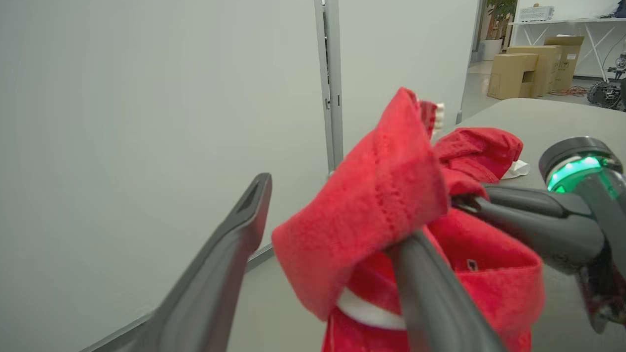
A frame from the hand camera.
[request] What's the camera depth reading for the surface at (468, 211), in m? A rough figure will do. Number only.
[reply] 0.14
[request] I want to know how far the surface at (253, 136) is from the camera. Answer in m. A rough figure will do. Number only.
[reply] 0.70
[request] Less than 0.075 m between the lens and the surface at (534, 211)?
[reply] No
[request] I want to know how far the surface at (54, 132) is from the camera. Answer in m. A rough figure will do. Number only.
[reply] 0.45
[request] The surface at (161, 11) — depth, in m? A rough figure will do. Number only.
[reply] 0.48
[request] In terms of depth, which comes first from the camera: the surface at (283, 166) or the surface at (224, 71)?
[reply] surface at (224, 71)
